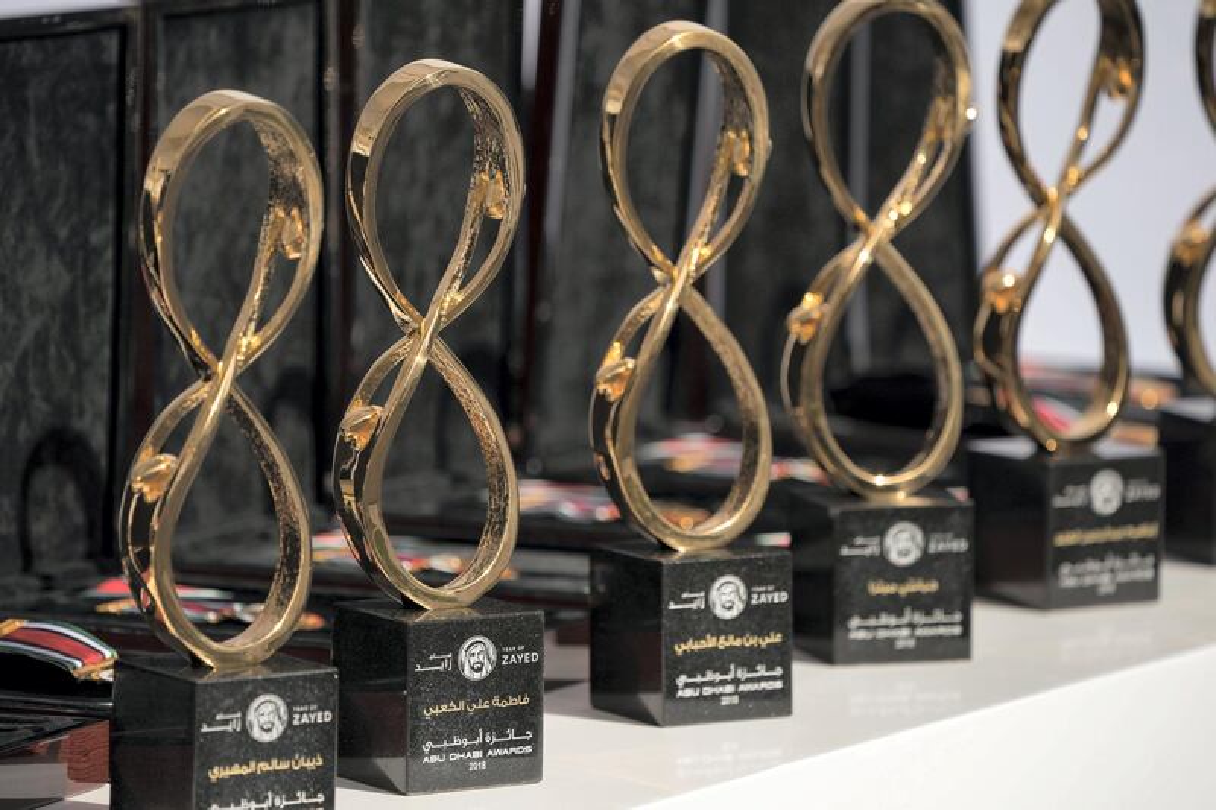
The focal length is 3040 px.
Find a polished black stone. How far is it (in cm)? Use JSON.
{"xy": [440, 695], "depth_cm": 122.5}
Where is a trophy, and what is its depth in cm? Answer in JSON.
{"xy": [455, 637], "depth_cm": 122.7}
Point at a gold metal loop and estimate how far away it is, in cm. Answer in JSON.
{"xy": [221, 377], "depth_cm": 117.7}
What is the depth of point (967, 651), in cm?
148.3
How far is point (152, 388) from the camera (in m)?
1.477
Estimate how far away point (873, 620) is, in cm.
146.5
